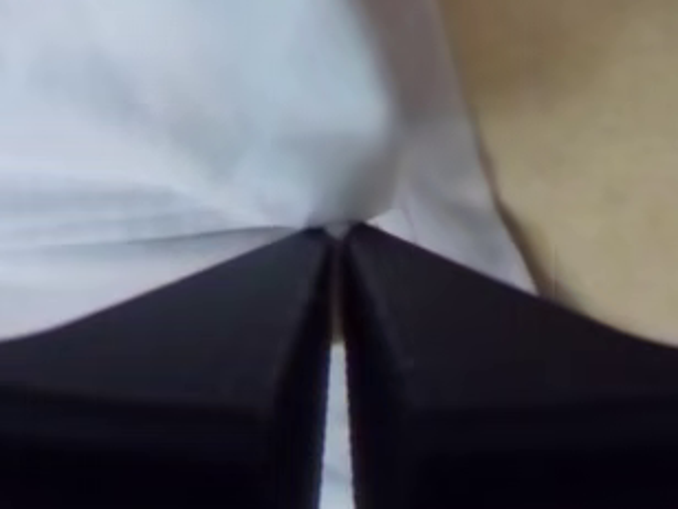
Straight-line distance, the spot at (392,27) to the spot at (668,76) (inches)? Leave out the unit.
2.3
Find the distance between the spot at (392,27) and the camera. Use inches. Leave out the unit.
5.8
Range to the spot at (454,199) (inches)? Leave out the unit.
6.3
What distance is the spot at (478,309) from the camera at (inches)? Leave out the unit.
2.7
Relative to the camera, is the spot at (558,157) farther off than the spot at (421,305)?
Yes.
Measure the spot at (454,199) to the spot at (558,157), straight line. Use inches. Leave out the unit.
0.9
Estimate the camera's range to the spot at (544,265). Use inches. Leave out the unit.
6.4
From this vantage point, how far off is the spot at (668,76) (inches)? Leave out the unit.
5.6
